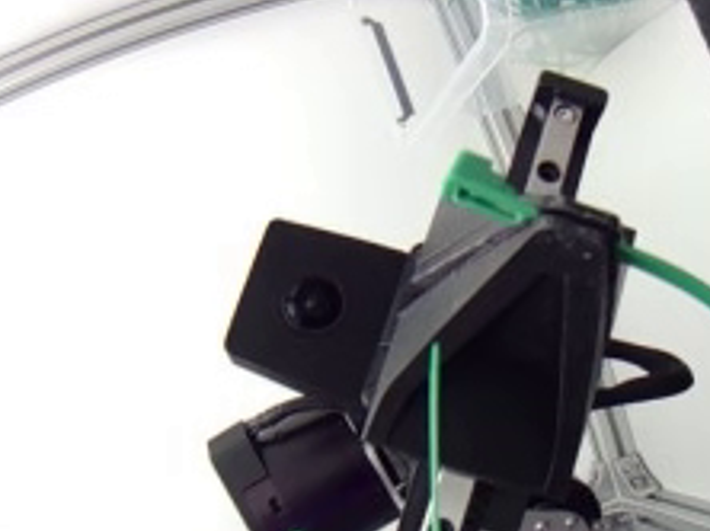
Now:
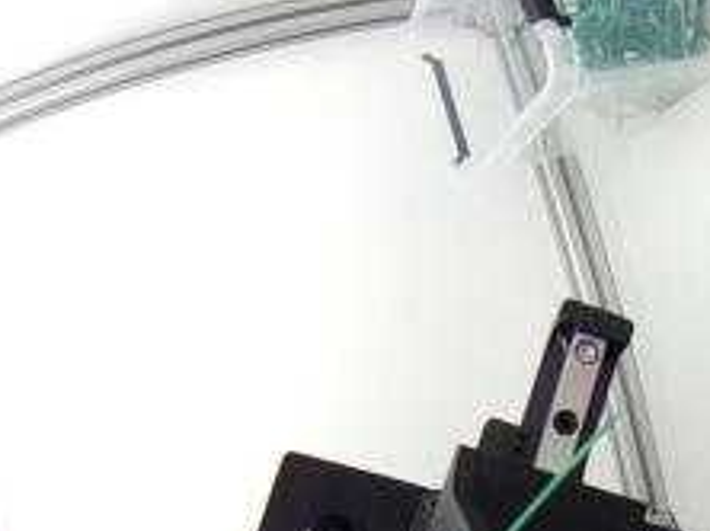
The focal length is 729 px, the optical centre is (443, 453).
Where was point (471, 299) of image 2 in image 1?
hidden
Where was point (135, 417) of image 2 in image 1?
[102, 396]
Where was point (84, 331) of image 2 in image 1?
[45, 315]
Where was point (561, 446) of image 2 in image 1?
moved
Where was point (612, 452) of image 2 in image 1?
hidden
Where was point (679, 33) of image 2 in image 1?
out of view
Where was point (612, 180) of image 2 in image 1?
hidden
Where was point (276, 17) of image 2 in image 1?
out of view
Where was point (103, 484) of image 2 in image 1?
[75, 466]
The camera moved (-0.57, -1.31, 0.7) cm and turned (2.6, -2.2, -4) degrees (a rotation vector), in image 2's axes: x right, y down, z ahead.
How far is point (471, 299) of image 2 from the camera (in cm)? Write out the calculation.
Match in image 1: hidden, so can't triangulate
Depth ≈ 78.8 cm
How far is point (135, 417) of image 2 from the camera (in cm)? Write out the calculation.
Match in image 1: (102, 396)
Lens distortion: too large to triangulate
Depth ≈ 72.4 cm
